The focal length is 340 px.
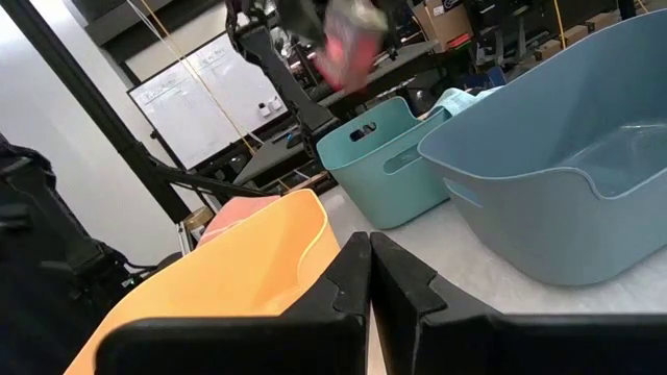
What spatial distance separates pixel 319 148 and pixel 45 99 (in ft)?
11.667

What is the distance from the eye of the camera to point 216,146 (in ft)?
10.456

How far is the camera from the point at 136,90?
302.3 cm

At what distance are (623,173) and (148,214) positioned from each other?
3.653 meters

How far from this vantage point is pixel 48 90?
2.964 meters

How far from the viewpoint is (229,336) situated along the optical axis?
0.035m

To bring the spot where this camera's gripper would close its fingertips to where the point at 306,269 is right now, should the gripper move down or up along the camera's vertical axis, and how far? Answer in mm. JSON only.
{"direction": "down", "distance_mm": 46}

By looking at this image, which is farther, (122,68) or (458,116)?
(122,68)

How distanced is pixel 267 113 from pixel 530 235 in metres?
3.027

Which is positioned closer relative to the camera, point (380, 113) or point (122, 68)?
point (380, 113)

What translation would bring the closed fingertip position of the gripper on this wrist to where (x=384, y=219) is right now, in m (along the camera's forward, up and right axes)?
(0.349, -0.022, 0.049)

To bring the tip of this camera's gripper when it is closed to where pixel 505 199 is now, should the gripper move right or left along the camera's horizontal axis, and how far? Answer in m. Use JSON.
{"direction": "right", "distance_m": 0.100}

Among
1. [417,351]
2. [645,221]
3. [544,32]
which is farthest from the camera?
[544,32]

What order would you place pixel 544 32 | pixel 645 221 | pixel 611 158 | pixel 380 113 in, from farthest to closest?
1. pixel 544 32
2. pixel 380 113
3. pixel 611 158
4. pixel 645 221

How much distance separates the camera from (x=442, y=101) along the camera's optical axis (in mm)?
426

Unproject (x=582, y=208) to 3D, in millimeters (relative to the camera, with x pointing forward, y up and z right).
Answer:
(196, -11, 141)

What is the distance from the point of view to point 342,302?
62 mm

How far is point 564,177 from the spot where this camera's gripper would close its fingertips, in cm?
14.3

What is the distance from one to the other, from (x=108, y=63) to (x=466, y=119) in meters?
3.791

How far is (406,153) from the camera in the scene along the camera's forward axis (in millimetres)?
421

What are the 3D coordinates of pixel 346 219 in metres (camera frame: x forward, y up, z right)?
(0.580, -0.051, 0.011)

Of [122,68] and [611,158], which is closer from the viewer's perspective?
[611,158]

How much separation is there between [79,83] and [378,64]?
2.603 ft

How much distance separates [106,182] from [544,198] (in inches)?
148.29

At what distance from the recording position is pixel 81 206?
315.5cm

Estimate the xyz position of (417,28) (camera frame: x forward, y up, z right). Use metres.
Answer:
(2.623, 1.251, 0.602)

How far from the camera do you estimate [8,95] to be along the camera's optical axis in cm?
290.9
